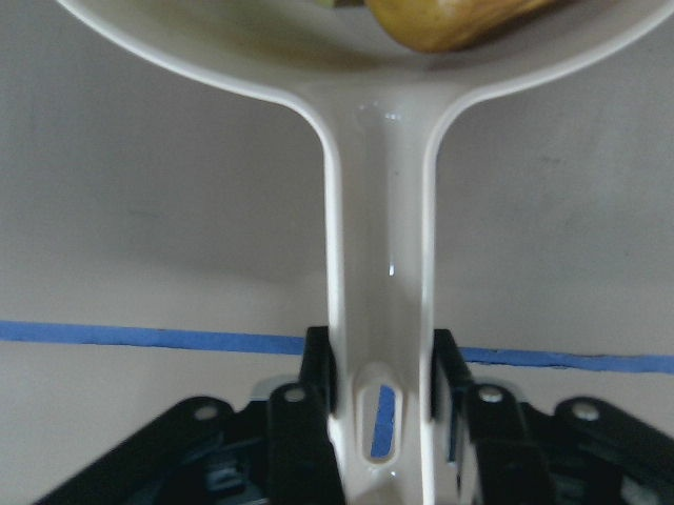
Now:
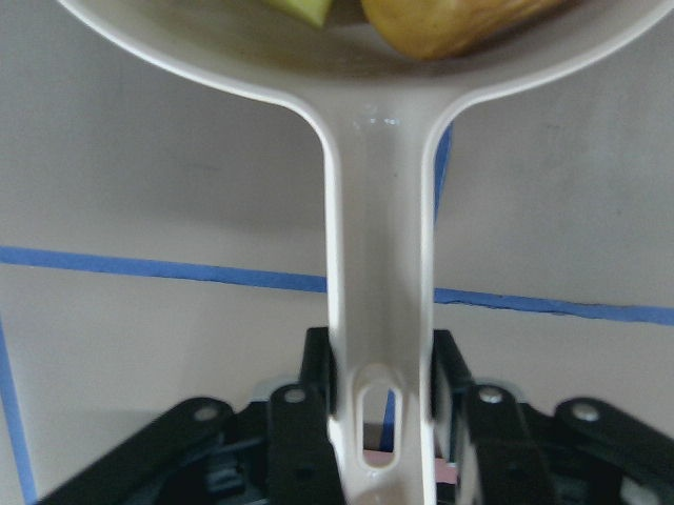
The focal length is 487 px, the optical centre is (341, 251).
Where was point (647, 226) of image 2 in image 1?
[656, 268]
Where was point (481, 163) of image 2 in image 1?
[472, 203]
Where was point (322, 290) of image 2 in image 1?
[291, 352]
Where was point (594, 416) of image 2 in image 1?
on the gripper
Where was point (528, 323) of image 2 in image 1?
[526, 379]
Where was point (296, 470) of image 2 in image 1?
on the gripper
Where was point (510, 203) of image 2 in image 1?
[505, 247]
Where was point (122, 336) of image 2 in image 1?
[52, 413]
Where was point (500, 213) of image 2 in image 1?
[494, 258]
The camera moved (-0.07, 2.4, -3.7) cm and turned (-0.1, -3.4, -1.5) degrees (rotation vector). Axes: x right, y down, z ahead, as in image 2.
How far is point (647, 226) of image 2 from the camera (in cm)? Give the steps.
Match in image 1: (656, 268)
Lens distortion: small
Corrected for the turn = (656, 268) rotated by (0.1, 3.4, 1.5) degrees = (698, 277)
Parallax in x = 698 - 647 = 51 px
Pixels from centre = 698 - 341 = 357 px
Depth = (focal length * move right - pixels from centre * move ahead) / parallax = (487 * (-0.07) - 357 * (-3.7)) / 51 = (-34.09 - (-1320.9)) / 51 = 1286.81 / 51 = 25.2 cm
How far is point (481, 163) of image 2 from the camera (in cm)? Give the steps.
Match in image 1: (472, 203)
Lens distortion: small
Corrected for the turn = (472, 203) rotated by (0.1, 3.4, 1.5) degrees = (505, 205)
Parallax in y = 205 - 163 = 42 px
Pixels from centre = 205 - 251 = -46 px
Depth = (focal length * move down - pixels from centre * move ahead) / parallax = (487 * 2.4 - (-46) * (-3.7)) / 42 = (1168.8 - 170.2) / 42 = 998.6 / 42 = 23.8 cm
